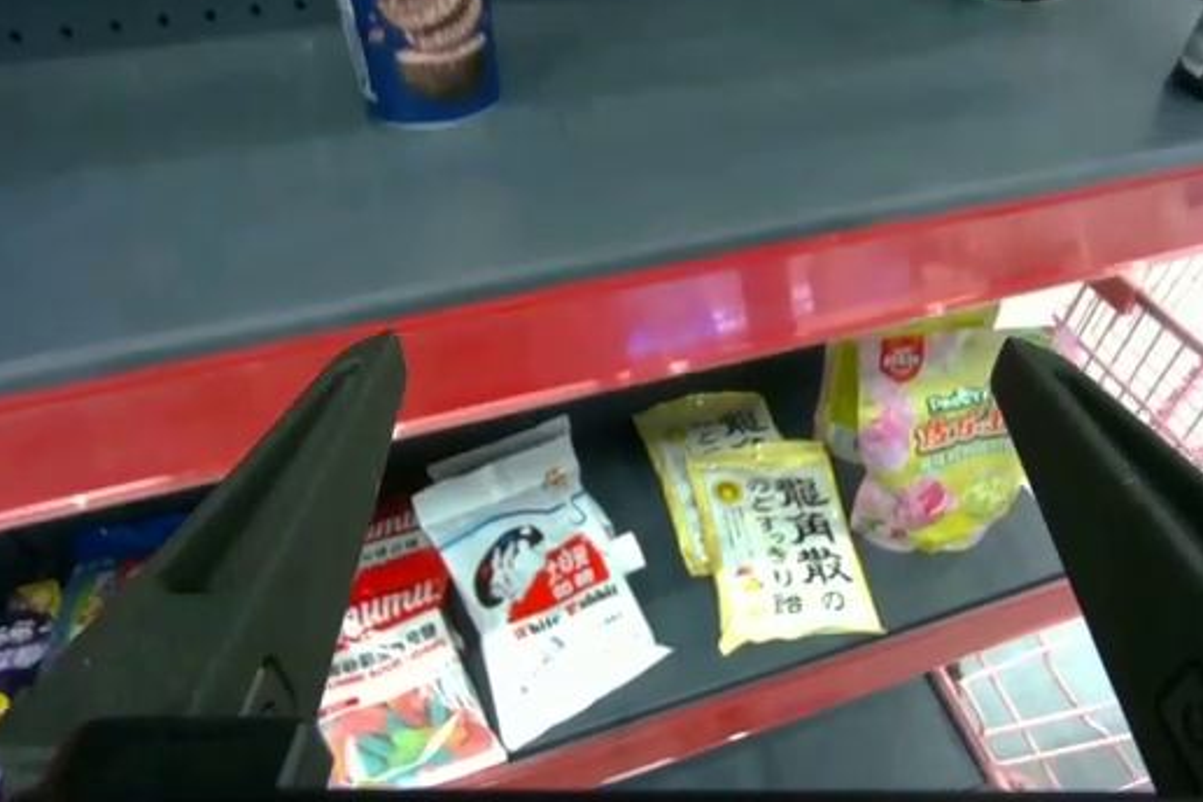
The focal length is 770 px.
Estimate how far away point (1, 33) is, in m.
0.420
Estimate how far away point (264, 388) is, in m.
0.252
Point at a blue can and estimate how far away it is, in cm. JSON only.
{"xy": [418, 19], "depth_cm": 32.4}
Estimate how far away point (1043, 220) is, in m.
0.313
